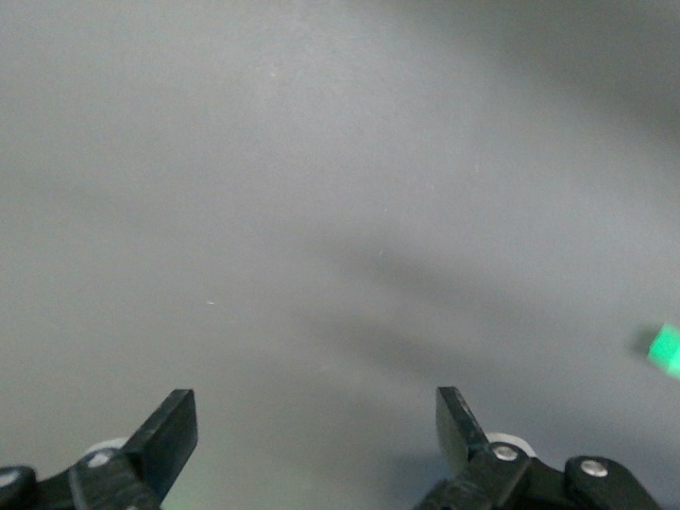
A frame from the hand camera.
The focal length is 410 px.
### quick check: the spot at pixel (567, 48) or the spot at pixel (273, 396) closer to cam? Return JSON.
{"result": "spot at pixel (567, 48)"}

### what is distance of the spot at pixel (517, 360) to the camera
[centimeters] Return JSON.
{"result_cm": 48.8}

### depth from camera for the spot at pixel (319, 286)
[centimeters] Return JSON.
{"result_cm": 47.8}

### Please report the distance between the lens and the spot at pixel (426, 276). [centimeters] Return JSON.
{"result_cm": 46.7}

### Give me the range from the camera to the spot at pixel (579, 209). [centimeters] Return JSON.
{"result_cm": 43.7}

